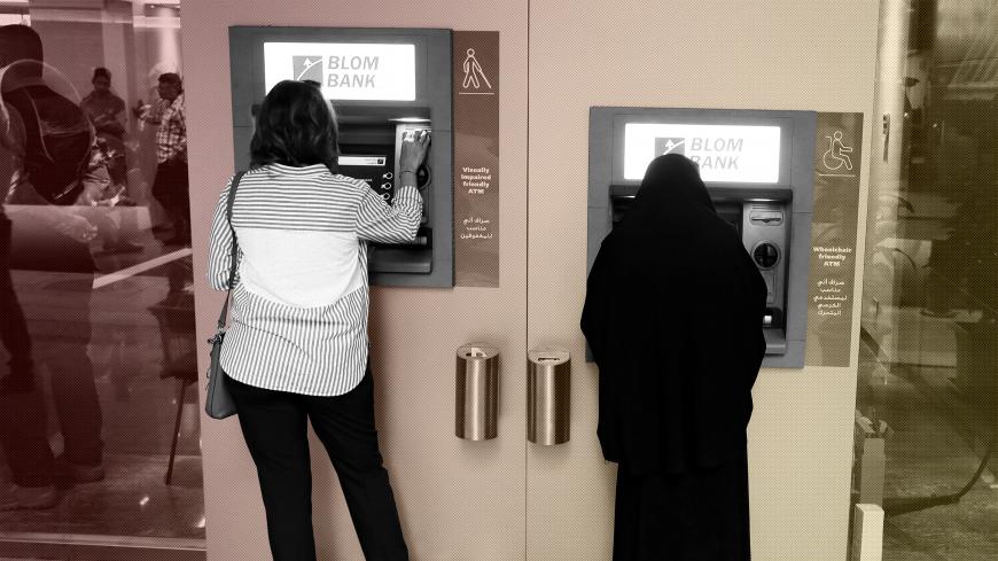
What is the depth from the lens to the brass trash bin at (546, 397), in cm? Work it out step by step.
Opposite edges: (549, 349), (549, 446)
Actual size across the line of sight ≈ 30.0 cm
Size in the image = 446 − 349 = 97 px
Focal length ≈ 870 px
Depth = focal length × actual size / size in the image = 870 × 30.0 / 97 = 269.1 cm
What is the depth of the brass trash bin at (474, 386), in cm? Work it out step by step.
Opposite edges: (477, 342), (477, 441)
Actual size across the line of sight ≈ 30.8 cm
Size in the image = 441 − 342 = 99 px
Depth = focal length × actual size / size in the image = 870 × 30.8 / 99 = 270.7 cm
